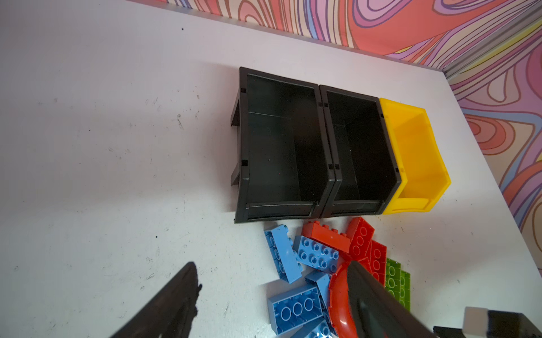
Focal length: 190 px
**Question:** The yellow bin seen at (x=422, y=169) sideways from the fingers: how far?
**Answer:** The lateral offset of the yellow bin seen at (x=422, y=169) from the gripper fingertips is 11.6 in to the right.

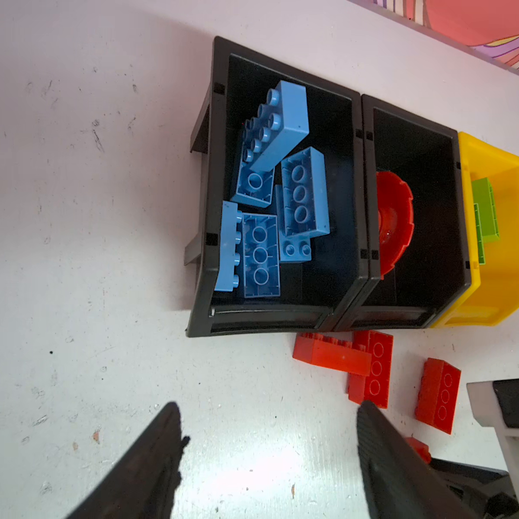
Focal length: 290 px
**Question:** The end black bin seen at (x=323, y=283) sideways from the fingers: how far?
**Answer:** The lateral offset of the end black bin seen at (x=323, y=283) from the gripper fingertips is 1.9 in to the right.

